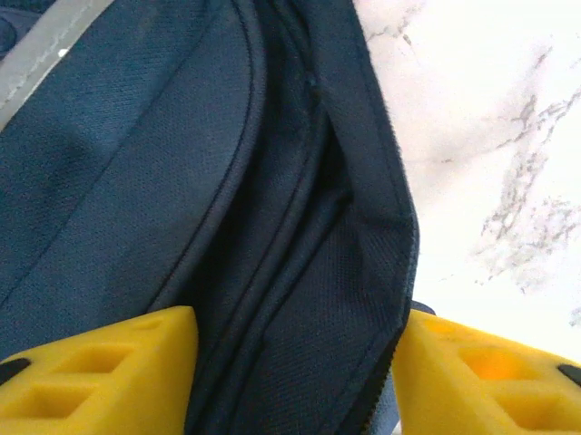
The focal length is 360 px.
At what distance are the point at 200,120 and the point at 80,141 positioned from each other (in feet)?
0.114

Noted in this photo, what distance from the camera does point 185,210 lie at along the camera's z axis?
0.289ft

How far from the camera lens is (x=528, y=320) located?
165 mm

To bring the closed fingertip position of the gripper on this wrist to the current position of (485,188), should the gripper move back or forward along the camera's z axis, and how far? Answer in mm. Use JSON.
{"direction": "forward", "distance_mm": 71}

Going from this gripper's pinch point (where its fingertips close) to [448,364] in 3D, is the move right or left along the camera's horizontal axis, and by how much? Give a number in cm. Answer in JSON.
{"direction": "right", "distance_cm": 2.8}

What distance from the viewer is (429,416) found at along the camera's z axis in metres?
0.070

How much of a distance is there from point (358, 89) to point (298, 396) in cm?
7.3

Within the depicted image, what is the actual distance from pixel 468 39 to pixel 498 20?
1.9 cm

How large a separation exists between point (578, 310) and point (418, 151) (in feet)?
0.356

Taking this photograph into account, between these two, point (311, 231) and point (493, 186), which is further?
point (493, 186)

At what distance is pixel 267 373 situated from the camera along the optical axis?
0.090m

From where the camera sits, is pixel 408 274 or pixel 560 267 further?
pixel 560 267

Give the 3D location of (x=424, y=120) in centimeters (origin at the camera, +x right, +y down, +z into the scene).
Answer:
(6.3, -4.5, 16.4)

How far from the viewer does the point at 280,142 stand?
94mm

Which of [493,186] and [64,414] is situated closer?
[64,414]

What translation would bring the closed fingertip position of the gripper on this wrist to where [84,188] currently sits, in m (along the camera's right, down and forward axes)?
(-0.056, -0.037, 0.001)

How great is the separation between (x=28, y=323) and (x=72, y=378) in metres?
0.048

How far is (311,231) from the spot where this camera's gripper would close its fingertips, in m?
0.026

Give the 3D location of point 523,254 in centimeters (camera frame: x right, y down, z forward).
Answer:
(11.1, 1.8, 16.6)

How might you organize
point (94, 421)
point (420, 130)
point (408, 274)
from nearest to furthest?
point (94, 421) → point (408, 274) → point (420, 130)

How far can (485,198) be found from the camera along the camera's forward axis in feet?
0.544

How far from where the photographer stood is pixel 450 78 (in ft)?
0.546

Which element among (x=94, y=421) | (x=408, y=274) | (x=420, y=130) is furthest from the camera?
(x=420, y=130)

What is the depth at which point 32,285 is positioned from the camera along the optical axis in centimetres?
9.5

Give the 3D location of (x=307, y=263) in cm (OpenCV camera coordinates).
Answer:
(0.5, 1.3, 9.6)

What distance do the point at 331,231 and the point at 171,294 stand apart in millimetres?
45

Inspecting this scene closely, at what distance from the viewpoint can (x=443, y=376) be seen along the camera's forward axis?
64mm
